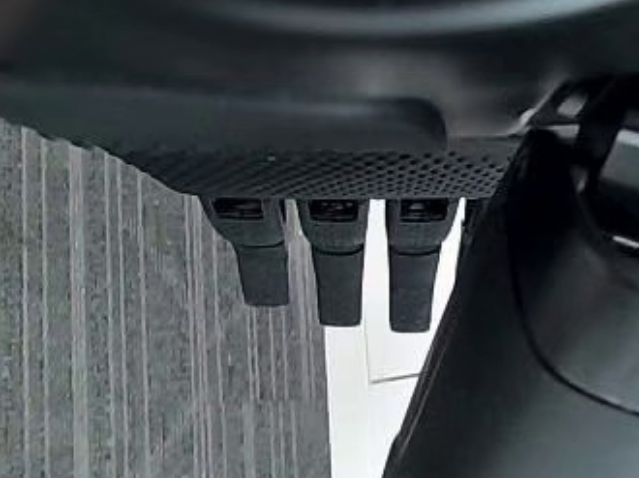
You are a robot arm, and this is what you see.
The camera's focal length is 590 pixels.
Q: Give the depth of pixel (62,316) relative to the camera.
A: 57cm.
Q: Is pixel (409,455) more in the foreground than pixel (347,397)? Return a boolean.
A: True
Q: Could you estimate how far pixel (8,258) is from the camera?
A: 56cm.
Q: Which is farther from the spot the photo was taken from, pixel (250,26) or pixel (103,343)?
A: Pixel (103,343).
Q: Estimate the distance that separates pixel (409,455) and pixel (8,258).
A: 57cm.
Q: Pixel (97,115) — depth?
A: 7cm.
Q: what is distance between pixel (103,343) and pixel (250,26)
A: 57cm.
